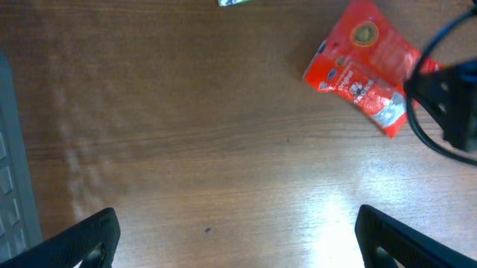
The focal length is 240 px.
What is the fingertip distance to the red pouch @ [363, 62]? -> around 26.2 cm
